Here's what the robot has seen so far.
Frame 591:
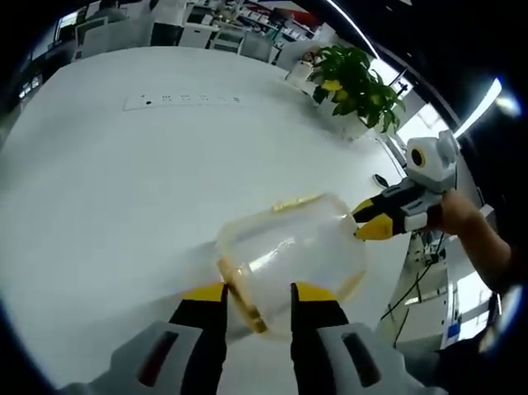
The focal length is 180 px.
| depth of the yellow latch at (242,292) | 0.104m |
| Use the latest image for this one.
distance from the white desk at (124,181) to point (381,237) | 0.324m |
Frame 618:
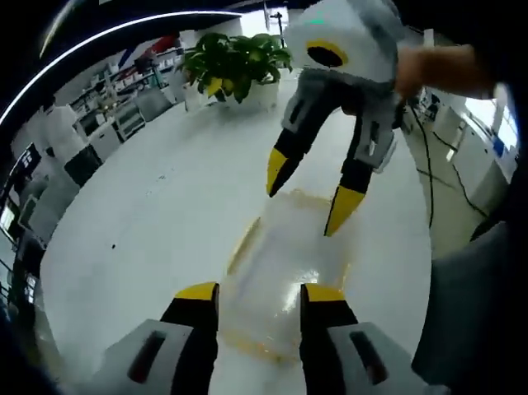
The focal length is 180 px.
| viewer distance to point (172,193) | 0.351m |
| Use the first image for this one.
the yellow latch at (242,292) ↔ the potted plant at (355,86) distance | 0.606m |
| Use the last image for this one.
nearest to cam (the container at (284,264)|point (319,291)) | point (319,291) |
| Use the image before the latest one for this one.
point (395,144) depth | 2.651m |
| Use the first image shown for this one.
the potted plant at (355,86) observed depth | 0.401m |
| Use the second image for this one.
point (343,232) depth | 0.247m |
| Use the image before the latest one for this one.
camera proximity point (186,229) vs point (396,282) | point (186,229) |
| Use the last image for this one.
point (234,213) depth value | 0.296m |
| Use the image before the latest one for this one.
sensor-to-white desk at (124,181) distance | 0.169m |
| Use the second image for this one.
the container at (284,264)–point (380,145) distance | 0.189m |
